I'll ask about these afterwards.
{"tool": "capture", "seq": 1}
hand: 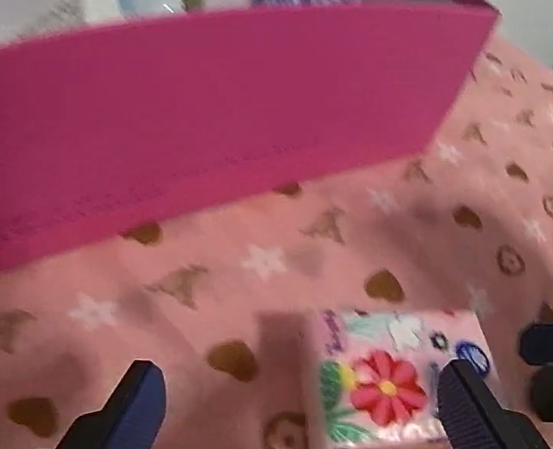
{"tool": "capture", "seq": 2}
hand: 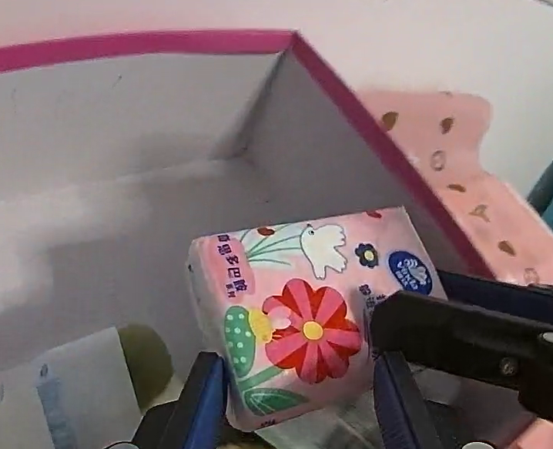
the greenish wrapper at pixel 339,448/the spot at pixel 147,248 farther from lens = The spot at pixel 147,248
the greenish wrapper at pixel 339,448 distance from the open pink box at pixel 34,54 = 21.7 cm
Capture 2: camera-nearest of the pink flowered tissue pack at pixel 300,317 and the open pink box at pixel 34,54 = The pink flowered tissue pack
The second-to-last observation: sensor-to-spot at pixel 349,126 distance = 23.3 cm
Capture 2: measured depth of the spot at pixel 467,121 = 44.1 cm
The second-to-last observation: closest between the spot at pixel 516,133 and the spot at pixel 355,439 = The spot at pixel 355,439
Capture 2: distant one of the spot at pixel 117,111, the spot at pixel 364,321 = The spot at pixel 117,111
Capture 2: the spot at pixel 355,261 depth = 13.8 cm
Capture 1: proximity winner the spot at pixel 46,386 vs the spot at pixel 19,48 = The spot at pixel 19,48
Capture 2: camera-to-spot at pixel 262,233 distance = 13.6 cm
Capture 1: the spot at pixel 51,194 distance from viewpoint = 16.9 cm
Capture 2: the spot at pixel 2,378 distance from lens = 13.4 cm
